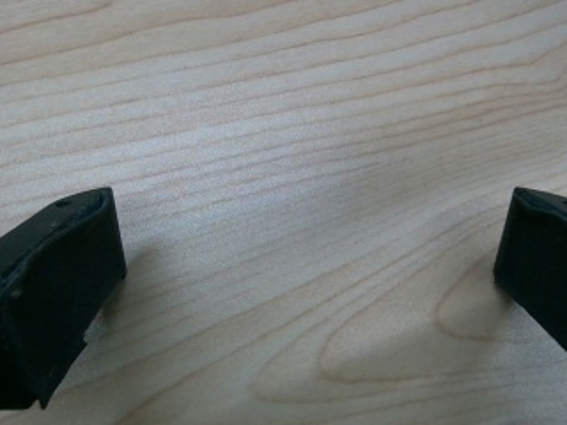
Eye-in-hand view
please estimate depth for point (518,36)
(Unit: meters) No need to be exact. Close to 0.13 m.
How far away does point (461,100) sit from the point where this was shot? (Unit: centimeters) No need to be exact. 12 cm.
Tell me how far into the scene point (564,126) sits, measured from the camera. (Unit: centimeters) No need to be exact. It's 12 cm away.
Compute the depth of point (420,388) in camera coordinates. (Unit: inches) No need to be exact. Roughly 3 in.
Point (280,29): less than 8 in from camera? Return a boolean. true
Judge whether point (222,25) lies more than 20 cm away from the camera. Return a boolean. false
